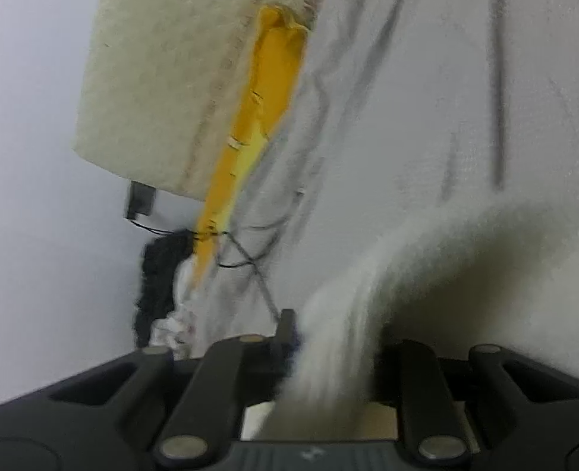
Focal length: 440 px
1. What's the front-to-back distance from point (x=259, y=317) to point (x=263, y=16), relative to the camera?
0.2 metres
2. Q: distance between point (x=6, y=163) and point (x=113, y=251)?
0.5 metres
3. Taking 3.1 metres as the threshold, is point (x=6, y=163) beyond it from the camera?
no
4. What's the camera-distance offset of point (x=113, y=251) beyond point (x=5, y=393)?
0.4 metres
5. Tell me if point (x=118, y=277) is beyond 0.9 metres from the camera.
yes
6. i need the depth for point (x=119, y=224)
1.4 metres
7. How long would a straight line from point (x=263, y=16) to point (x=118, y=277) be?
1.1 metres
